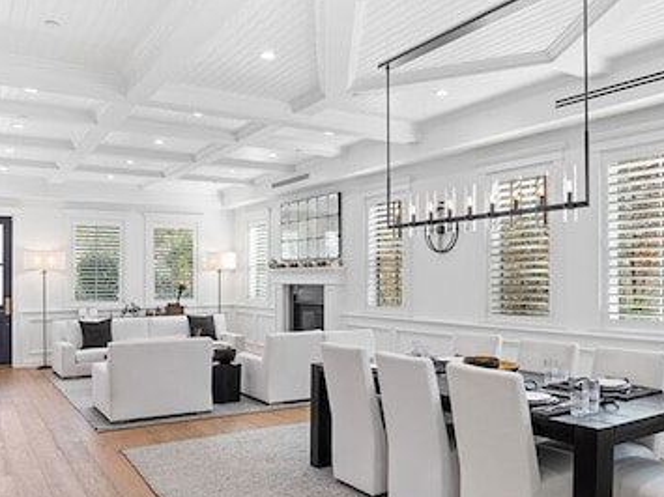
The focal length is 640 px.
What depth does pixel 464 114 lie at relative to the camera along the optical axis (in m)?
5.99

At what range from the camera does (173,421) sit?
5908mm

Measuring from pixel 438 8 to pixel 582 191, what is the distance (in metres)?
2.19

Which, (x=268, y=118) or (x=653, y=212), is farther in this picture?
(x=268, y=118)

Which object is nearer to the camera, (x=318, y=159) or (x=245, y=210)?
(x=318, y=159)

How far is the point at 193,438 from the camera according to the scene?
5.29m

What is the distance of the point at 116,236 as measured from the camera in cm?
1086

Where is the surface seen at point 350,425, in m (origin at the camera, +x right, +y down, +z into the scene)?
(0.12, 1.09, 3.88)

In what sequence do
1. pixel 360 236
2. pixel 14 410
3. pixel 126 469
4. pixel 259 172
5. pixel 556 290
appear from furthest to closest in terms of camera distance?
pixel 259 172, pixel 360 236, pixel 14 410, pixel 556 290, pixel 126 469

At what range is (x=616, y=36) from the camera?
4.20 meters

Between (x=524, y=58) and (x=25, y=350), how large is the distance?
28.0 ft

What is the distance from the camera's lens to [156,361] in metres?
5.99

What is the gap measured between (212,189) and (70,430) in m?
6.25

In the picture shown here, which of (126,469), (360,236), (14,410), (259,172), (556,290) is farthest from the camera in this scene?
(259,172)

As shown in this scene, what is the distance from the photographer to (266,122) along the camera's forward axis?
594 centimetres

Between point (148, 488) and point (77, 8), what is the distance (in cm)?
297

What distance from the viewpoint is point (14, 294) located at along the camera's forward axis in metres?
10.0

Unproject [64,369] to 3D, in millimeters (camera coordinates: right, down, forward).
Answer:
(-3453, 1582, 8568)

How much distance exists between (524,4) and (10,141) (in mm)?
5958

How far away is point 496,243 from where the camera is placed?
5.99m

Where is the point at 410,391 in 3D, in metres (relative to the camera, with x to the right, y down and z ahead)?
(0.41, 0.74, 3.26)

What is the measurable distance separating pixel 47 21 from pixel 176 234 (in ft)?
23.6

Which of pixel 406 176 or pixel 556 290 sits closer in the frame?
pixel 556 290
